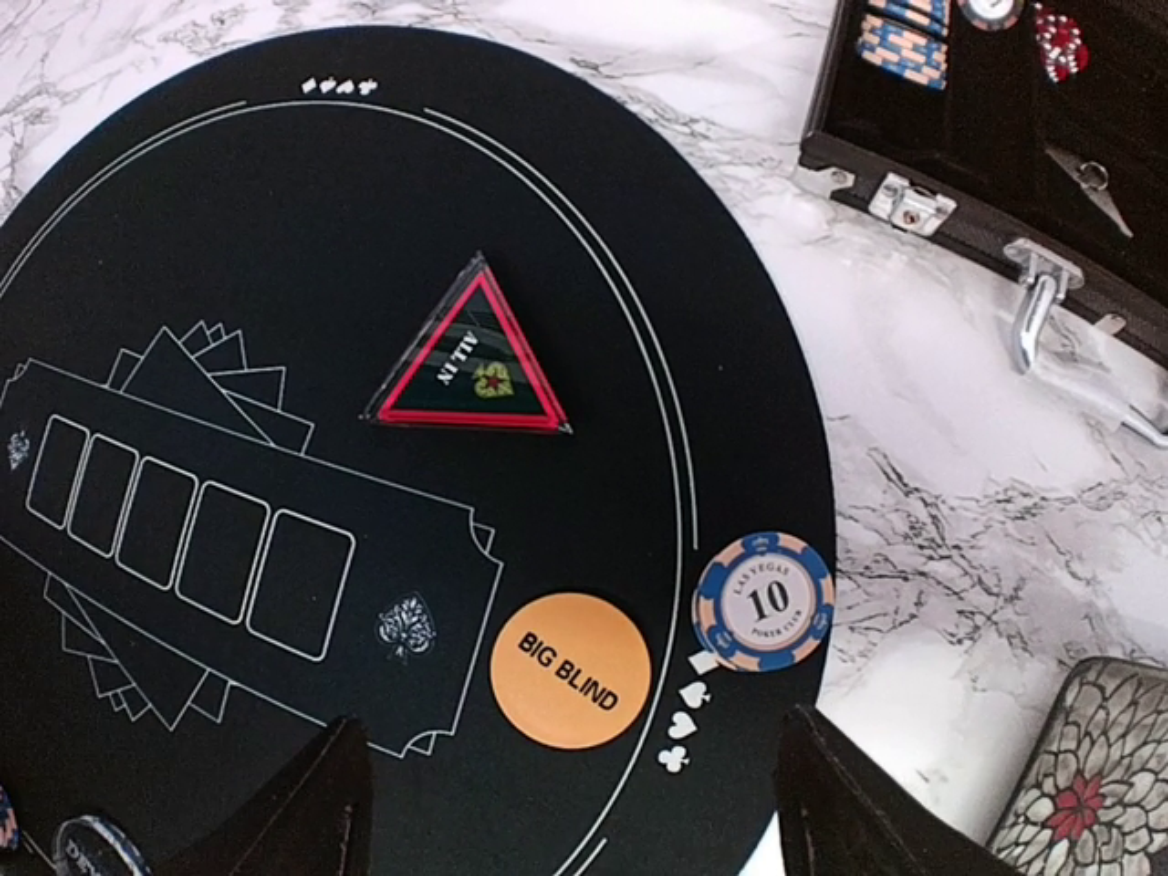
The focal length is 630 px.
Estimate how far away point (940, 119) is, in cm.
19.3
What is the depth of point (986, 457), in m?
0.19
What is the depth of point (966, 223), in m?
0.19
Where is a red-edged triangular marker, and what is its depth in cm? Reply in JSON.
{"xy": [468, 373], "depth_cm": 20.3}
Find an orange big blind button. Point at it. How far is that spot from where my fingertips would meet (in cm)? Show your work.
Where the fingertips would meet: at (576, 752), depth ≈ 9.4 cm
Orange big blind button: at (570, 661), depth ≈ 18.3 cm
Ahead = object depth − fingertip depth = 18.3 − 9.4 = 8.9 cm
Right of the fingertips ≈ -0.1 cm
Down from the fingertips ≈ 1.7 cm
Total distance = √(ahead² + right² + down²) = √(8.9² + (-0.1)² + 1.7²) = 9.1 cm
